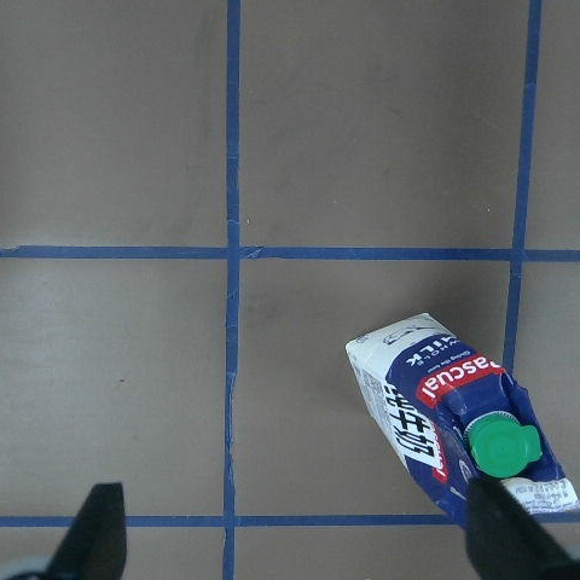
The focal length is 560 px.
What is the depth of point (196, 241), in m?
0.460
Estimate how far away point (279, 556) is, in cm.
50.5
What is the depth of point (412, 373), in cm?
33.9
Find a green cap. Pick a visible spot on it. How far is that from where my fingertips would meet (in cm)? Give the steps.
Where the fingertips would meet: pixel (292, 496), depth ≈ 16.0 cm
Green cap: pixel (504, 446), depth ≈ 29.1 cm
Forward = object depth − fingertip depth = 29.1 − 16.0 = 13.1 cm
Right of the fingertips ≈ 12.0 cm
Down from the fingertips ≈ 2.4 cm
Straight-line distance = √(forward² + right² + down²) = √(13.1² + 12.0² + 2.4²) = 17.9 cm
